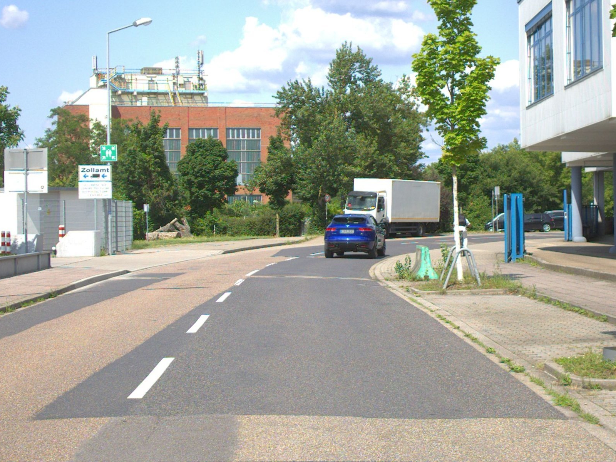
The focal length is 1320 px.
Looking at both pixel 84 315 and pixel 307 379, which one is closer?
pixel 307 379

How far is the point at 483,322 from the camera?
1874cm

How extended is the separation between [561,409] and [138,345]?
6.01m

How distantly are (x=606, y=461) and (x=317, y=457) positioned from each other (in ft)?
5.94

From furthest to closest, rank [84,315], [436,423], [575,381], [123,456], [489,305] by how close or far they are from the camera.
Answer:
[489,305]
[84,315]
[575,381]
[436,423]
[123,456]

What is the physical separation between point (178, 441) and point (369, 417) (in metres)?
1.71

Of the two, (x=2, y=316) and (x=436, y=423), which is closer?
(x=436, y=423)

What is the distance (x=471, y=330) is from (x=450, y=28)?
10393 millimetres

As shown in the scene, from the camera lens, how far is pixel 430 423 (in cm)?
941

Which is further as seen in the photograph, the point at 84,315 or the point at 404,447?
the point at 84,315

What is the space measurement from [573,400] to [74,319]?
9.87 m

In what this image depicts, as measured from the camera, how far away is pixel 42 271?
33.0 meters

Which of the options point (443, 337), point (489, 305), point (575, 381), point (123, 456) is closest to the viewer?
point (123, 456)

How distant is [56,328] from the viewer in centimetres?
1741

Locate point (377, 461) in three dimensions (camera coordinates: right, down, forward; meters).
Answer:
(0.41, 1.35, 7.80)

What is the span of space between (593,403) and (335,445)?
3.14 m

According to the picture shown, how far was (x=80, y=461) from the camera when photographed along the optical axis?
767 cm

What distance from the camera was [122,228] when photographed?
162 feet

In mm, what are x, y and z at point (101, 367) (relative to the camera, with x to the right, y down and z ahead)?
(-1995, 1306, 12721)

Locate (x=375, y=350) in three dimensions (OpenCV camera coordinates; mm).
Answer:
(749, 1301, 14506)

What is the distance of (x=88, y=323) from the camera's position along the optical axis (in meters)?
18.2

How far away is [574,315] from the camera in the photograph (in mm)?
19554

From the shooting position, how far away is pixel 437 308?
21609mm
